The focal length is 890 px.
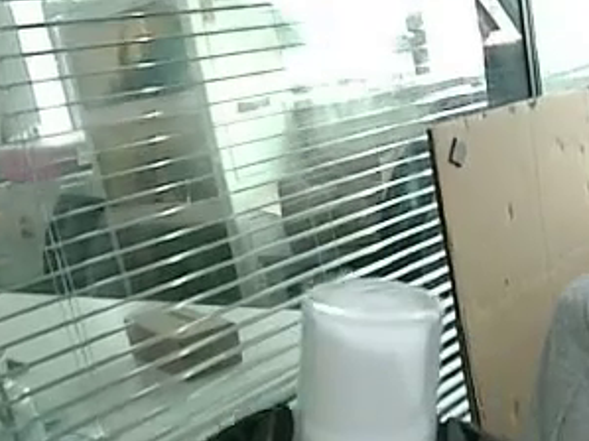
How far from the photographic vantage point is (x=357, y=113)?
115.9 centimetres

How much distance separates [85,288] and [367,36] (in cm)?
51.8

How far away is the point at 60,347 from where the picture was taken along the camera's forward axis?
85.1 centimetres

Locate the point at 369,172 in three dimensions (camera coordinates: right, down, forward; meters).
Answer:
(0.098, -0.063, 1.168)

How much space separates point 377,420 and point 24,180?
759 millimetres

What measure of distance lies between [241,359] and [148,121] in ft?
0.901

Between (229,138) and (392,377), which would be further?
(229,138)

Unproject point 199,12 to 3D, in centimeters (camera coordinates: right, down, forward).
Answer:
(-9.7, -21.6, 98.0)

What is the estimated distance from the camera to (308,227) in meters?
1.085

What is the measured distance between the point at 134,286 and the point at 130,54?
227 mm

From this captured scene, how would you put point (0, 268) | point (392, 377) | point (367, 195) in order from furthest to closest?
point (367, 195) → point (0, 268) → point (392, 377)

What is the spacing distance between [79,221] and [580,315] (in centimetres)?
50.3

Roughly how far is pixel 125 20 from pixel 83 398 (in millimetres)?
367

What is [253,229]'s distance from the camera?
1019 mm

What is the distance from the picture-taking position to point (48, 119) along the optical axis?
0.852 metres

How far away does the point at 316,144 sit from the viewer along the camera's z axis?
1.103 m

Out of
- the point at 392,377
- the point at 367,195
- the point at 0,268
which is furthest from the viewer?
the point at 367,195

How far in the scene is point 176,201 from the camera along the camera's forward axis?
0.944 meters

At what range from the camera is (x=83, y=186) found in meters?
0.874

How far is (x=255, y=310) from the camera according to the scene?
3.315ft

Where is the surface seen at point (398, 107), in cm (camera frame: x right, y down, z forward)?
(14.2, -15.3, 122.0)

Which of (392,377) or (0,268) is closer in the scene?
(392,377)

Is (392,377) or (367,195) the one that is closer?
(392,377)
